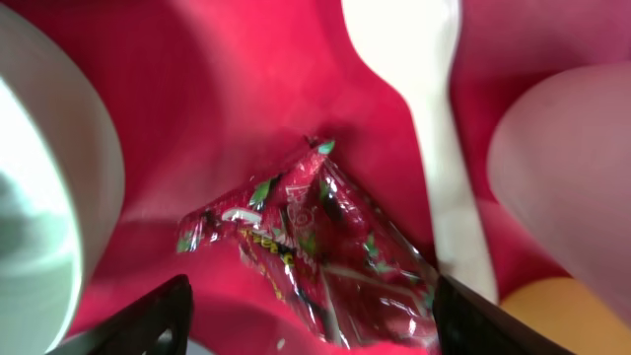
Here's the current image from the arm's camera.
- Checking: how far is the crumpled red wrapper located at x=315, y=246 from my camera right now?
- 4 in
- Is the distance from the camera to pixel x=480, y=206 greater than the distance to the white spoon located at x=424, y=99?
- yep
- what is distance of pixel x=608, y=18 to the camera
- 4 in
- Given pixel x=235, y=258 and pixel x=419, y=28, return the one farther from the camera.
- pixel x=235, y=258
